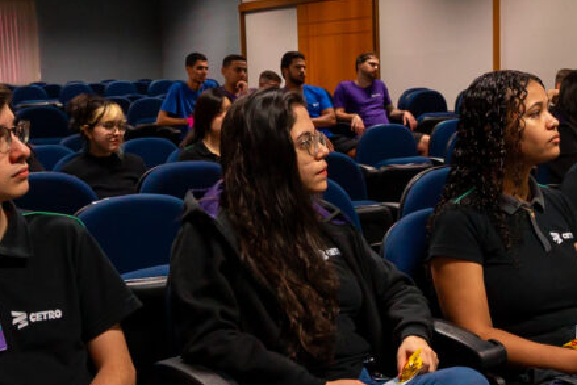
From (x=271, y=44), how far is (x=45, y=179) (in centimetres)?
1262

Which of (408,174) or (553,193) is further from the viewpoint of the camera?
(408,174)

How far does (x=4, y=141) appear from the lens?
6.33ft

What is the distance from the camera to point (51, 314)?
6.28 feet

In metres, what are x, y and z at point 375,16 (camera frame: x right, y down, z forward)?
(1.16, -2.33, 13.53)

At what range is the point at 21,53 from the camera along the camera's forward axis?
19768 millimetres

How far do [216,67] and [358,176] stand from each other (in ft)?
42.7

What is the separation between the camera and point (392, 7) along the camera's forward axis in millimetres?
13200

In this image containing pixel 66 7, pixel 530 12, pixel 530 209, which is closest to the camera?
pixel 530 209

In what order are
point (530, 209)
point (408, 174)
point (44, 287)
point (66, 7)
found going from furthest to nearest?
point (66, 7), point (408, 174), point (530, 209), point (44, 287)

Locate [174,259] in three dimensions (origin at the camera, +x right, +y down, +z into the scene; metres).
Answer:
(-0.24, 0.14, 2.12)

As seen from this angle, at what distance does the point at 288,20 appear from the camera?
1558cm

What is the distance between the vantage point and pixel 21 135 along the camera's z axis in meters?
2.14

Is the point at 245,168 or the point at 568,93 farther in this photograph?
the point at 568,93

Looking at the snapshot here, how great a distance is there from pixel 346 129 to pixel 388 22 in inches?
195

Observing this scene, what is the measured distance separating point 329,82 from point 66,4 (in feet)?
24.6

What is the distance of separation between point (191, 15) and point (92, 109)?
1443 cm

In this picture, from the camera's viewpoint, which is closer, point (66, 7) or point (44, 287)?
point (44, 287)

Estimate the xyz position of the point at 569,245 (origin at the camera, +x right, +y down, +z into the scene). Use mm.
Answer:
(718, 133, 2515)

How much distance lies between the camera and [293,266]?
2.14 m

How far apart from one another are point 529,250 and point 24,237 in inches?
47.3

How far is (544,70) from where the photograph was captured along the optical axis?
10.8 meters

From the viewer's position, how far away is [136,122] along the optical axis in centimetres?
1129
